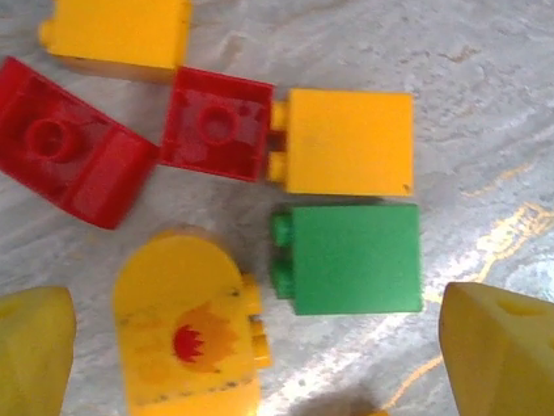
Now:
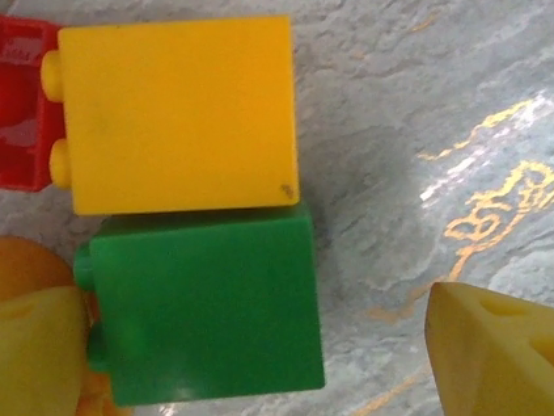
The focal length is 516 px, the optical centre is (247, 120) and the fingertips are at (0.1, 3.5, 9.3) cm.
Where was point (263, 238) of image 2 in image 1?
[392, 213]
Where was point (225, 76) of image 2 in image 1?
[377, 123]
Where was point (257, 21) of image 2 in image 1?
[394, 95]
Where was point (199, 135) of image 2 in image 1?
[361, 153]
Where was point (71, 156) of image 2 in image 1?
[290, 159]
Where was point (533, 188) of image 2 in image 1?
[532, 220]
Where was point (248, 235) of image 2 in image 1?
[384, 211]
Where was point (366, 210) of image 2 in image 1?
[428, 225]
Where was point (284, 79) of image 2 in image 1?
[407, 128]
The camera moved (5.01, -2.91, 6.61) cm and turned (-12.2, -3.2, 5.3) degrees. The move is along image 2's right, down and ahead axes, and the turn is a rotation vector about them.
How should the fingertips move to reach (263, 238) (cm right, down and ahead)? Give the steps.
Match in image 1: (392, 213)
Lens distortion: small
Corrected for the turn = (392, 213) rotated by (12.2, 3.2, -5.3) degrees = (425, 88)
Disparity in x = 425 − 263 = 162 px
Pixels from centre = 425 − 247 = 178 px
Depth = (focal length × move right − pixels from centre × move ahead) ÷ disparity = (516 × 5.01 − 178 × 6.61) ÷ 162 = (2585.16 − 1176.58) ÷ 162 = 1408.58 ÷ 162 = 8.7 cm
Right of the camera = (x − centre x) × depth ÷ focal length = (263 − 247) × 8.7 ÷ 516 = 0.3 cm
Down from the camera = (y − centre y) × depth ÷ focal length = (238 − 120) × 8.7 ÷ 516 = 2.0 cm
Offset = (right, down, depth) − fingertips = (0.3, 2.0, 8.7) − (0.1, 3.5, 9.3) = (0.2, -1.5, -0.6) cm
Between the fingers? maybe
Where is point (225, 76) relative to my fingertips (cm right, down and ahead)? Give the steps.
Match in image 1: (377, 123)
Lens distortion: small
Corrected for the turn = (377, 123) rotated by (12.2, 3.2, -5.3) degrees = (406, -3)
Disparity in x = 406 − 225 = 181 px
Pixels from centre = 406 − 247 = 159 px
Depth = (focal length × move right − pixels from centre × move ahead) ÷ disparity = (516 × 5.01 − 159 × 6.61) ÷ 181 = (2585.16 − 1050.99) ÷ 181 = 1534.17 ÷ 181 = 8.5 cm
Right of the camera = (x − centre x) × depth ÷ focal length = (225 − 247) × 8.5 ÷ 516 = -0.4 cm
Down from the camera = (y − centre y) × depth ÷ focal length = (76 − 120) × 8.5 ÷ 516 = -0.7 cm
Offset = (right, down, depth) − fingertips = (-0.4, -0.7, 8.5) − (0.1, 3.5, 9.3) = (-0.5, -4.2, -0.8) cm
Between the fingers? no
